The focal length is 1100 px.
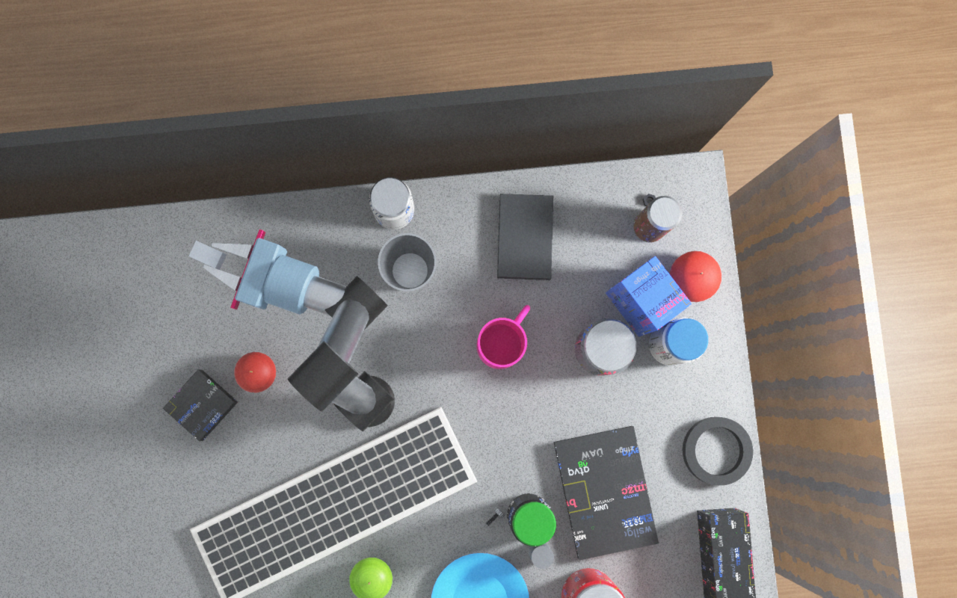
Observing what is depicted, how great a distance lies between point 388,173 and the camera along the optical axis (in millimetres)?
1920

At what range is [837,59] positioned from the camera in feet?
8.264

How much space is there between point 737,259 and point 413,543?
1.003m

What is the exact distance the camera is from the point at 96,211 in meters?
1.768

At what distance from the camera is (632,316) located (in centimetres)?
170.4

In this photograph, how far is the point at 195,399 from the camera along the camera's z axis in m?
1.714

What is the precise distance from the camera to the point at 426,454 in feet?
5.663

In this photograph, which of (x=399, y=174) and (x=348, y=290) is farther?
(x=399, y=174)

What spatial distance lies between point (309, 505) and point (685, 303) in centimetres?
65.7

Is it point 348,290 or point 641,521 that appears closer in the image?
point 348,290

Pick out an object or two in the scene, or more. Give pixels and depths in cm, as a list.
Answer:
- can [657, 219]: 165.0 cm
- block [207, 255]: 155.9 cm

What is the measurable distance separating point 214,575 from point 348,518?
0.735 ft

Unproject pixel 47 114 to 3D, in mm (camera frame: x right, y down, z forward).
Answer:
(-966, -413, 2467)

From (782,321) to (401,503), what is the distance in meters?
0.819

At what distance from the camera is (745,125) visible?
250.0cm

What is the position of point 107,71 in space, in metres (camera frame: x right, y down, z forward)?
(-0.836, -0.513, 2.480)

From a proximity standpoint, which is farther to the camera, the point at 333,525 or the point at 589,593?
the point at 333,525

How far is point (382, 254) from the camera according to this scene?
1.668 m
